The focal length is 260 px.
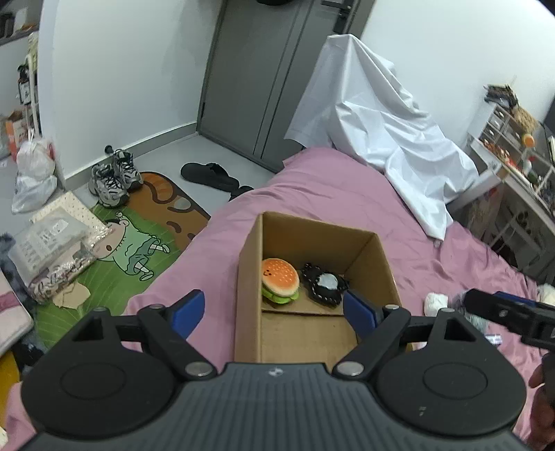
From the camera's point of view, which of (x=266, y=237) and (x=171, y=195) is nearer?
(x=266, y=237)

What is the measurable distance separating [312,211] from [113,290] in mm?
662

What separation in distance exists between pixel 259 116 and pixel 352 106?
2.499 ft

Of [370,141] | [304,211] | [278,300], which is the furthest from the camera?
[370,141]

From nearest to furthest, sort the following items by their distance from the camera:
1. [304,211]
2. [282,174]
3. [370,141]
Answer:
[304,211]
[282,174]
[370,141]

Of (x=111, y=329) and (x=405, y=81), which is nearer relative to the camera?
(x=111, y=329)

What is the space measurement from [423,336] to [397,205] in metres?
0.550

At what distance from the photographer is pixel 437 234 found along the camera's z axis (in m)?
0.507

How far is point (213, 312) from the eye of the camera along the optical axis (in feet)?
0.915

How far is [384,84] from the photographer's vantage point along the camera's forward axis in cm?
69.9

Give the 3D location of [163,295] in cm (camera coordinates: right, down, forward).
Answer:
(-12.9, 7.4, 27.5)

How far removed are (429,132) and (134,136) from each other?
4.462 feet

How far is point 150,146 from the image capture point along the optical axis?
1.239 meters

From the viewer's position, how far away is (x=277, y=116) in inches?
49.01

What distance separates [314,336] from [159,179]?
1077 millimetres

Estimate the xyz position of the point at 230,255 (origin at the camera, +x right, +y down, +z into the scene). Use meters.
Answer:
(-0.060, 0.032, 0.345)

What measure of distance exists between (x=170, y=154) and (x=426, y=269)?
1306 mm

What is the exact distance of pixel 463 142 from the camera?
85.3 centimetres

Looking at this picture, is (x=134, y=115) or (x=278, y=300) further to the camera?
(x=134, y=115)

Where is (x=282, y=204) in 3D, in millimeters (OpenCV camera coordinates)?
(13, -48, 453)

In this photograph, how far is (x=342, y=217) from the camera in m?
0.482

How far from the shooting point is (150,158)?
1215 millimetres

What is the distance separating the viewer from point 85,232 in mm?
738
